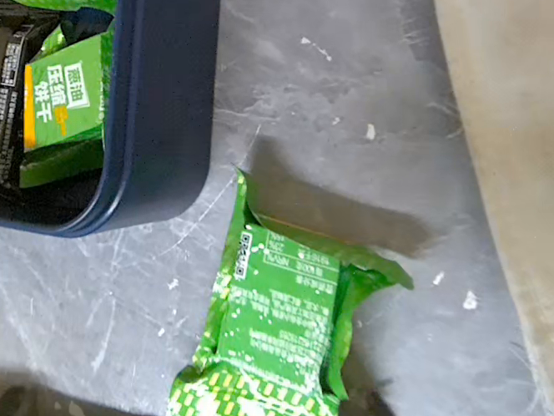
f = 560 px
Input: the depth at the spot at (188, 4) in inches? Round it.
Output: 7 inches
Input: Of the spot at (32, 315) and the spot at (310, 104), which lies nearer to the camera?
Output: the spot at (310, 104)
Input: Based on this photo, what's the distance between the spot at (188, 4) and the spot at (384, 195) in inches? Round it.
Output: 3 inches
Input: Does the spot at (395, 274) fall at a range of less than 10 inches from the camera?
Output: yes
Input: The spot at (384, 195) — depth in inches? Round it.
Output: 7 inches
